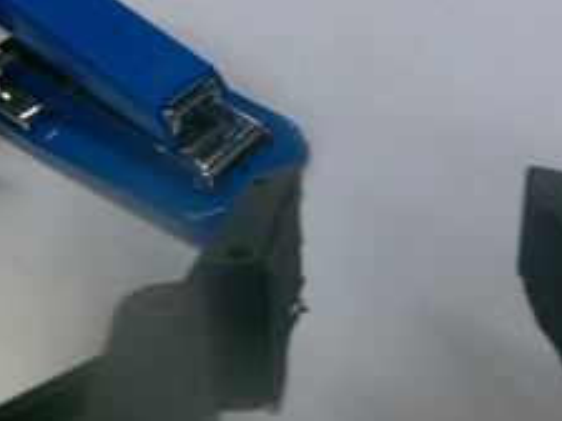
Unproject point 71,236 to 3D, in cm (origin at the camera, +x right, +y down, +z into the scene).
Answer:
(-6.3, 0.8, 17.9)

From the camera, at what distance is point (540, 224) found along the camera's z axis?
83 mm

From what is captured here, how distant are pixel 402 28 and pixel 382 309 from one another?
0.412 ft

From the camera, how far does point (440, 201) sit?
15.6cm

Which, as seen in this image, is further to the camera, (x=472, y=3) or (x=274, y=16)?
(x=274, y=16)

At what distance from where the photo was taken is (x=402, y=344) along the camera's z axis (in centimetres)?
13.2

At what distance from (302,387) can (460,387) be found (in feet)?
0.12

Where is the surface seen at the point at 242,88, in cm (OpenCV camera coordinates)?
(-1.4, -4.6, 20.8)

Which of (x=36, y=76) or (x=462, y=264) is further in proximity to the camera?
(x=36, y=76)

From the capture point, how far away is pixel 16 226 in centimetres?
18.6

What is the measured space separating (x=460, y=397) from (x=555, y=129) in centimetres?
9.3

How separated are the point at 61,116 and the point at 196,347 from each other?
15.3cm

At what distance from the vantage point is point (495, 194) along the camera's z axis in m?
0.15

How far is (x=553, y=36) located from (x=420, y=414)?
0.15 metres

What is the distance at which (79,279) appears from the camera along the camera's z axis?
167mm

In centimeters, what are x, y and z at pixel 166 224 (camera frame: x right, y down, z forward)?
(-3.3, 0.4, 16.7)

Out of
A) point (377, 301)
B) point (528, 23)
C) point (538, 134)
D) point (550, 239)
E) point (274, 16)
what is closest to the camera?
point (550, 239)

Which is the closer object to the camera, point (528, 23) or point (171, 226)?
point (171, 226)

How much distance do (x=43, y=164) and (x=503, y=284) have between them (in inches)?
6.22

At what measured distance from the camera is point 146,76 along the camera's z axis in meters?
0.16

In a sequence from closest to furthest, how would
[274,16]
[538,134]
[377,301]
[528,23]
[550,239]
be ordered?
[550,239] < [377,301] < [538,134] < [528,23] < [274,16]

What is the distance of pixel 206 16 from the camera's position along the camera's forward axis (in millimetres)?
247

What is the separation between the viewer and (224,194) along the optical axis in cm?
16.1
